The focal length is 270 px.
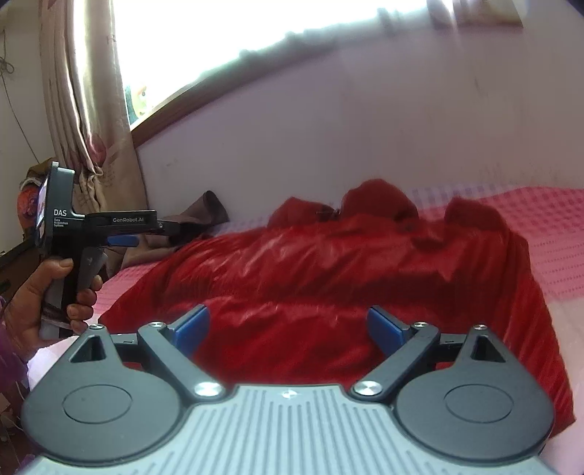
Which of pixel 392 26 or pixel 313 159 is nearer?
pixel 392 26

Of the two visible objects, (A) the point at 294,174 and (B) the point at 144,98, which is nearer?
(A) the point at 294,174

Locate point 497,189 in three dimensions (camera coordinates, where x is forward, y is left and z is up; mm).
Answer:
(384, -389, 103)

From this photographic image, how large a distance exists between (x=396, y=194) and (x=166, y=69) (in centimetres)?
76.2

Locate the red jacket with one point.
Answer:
(329, 262)

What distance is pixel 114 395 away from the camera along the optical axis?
4.6 centimetres

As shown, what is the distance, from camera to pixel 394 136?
0.46 meters

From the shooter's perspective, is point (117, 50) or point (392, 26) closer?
point (392, 26)

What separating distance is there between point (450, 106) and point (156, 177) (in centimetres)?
79.4

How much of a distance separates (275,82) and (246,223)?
1.146 ft

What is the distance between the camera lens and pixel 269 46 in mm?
467

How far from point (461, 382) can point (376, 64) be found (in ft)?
1.75

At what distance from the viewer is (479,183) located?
1.336 feet

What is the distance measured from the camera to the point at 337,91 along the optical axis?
0.47m

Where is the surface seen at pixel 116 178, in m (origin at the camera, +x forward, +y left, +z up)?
(0.722, 0.536, 0.209)

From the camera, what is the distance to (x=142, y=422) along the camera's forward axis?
0.135ft

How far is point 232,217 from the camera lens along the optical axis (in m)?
0.71

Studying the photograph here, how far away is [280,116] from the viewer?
1.788ft
